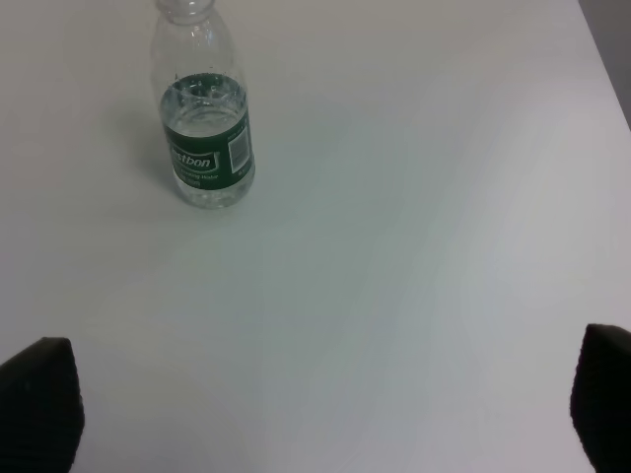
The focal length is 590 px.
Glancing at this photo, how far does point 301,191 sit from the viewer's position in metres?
0.443

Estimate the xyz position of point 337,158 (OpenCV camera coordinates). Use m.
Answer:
(0.019, -0.064, 0.465)

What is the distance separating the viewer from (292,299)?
0.388 metres

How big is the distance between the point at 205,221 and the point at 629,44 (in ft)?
1.789

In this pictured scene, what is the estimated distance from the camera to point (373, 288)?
395 mm

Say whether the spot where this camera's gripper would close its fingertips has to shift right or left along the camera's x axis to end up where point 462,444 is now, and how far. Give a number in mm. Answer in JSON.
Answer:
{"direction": "right", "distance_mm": 79}

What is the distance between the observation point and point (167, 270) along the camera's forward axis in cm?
39.7

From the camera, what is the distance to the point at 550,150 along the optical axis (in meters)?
0.478

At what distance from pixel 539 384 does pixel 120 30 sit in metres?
0.461

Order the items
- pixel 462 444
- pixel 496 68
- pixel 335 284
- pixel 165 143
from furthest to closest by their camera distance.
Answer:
1. pixel 496 68
2. pixel 165 143
3. pixel 335 284
4. pixel 462 444

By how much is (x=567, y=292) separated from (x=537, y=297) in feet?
0.070

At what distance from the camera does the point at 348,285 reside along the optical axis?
15.57 inches

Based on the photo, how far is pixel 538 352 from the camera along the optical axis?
37.2cm

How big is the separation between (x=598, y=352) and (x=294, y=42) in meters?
0.487

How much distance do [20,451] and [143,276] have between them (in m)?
0.305

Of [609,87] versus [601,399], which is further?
[609,87]

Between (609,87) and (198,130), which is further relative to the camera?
(609,87)

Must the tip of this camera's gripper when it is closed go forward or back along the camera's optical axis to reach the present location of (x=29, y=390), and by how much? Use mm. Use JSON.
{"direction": "back", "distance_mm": 21}

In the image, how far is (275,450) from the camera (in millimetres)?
330

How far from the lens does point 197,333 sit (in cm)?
37.0

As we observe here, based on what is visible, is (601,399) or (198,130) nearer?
(601,399)

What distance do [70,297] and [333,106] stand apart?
25.6 cm

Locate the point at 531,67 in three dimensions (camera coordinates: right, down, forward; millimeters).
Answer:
(197, -156, 540)

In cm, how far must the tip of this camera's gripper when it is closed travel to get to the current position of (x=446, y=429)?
24.5

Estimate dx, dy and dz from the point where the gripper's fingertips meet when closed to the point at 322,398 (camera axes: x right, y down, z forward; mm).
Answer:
(1, 62, 229)

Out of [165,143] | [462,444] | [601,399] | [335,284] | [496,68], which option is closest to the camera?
[601,399]

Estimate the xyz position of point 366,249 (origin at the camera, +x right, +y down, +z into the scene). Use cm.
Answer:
(3.7, 0.7, 41.3)
